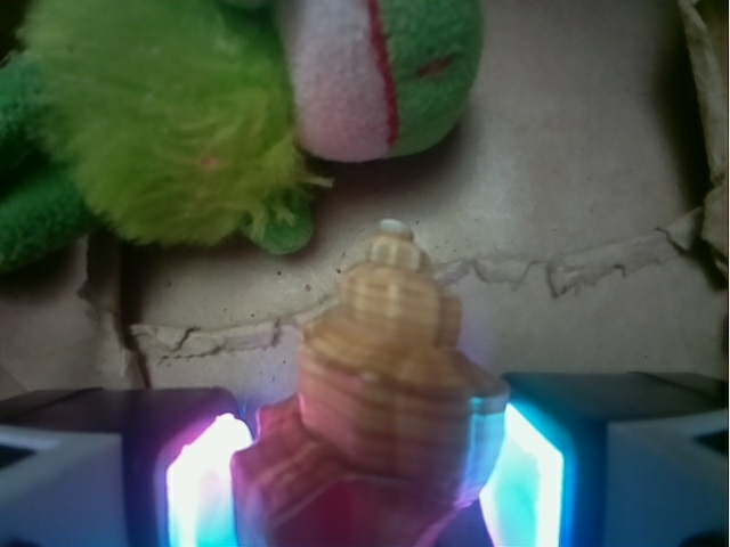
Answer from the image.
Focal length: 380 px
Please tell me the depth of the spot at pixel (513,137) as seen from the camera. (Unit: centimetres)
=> Around 6.6 centimetres.
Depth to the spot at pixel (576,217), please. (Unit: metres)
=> Maybe 0.063 metres.
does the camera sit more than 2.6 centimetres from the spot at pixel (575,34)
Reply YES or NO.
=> YES
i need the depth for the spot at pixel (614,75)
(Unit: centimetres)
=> Looks like 6.4 centimetres.
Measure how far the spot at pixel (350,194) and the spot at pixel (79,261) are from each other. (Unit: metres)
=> The distance is about 0.052 metres.
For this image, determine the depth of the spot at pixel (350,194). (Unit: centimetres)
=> The spot at pixel (350,194) sits about 6.8 centimetres away.
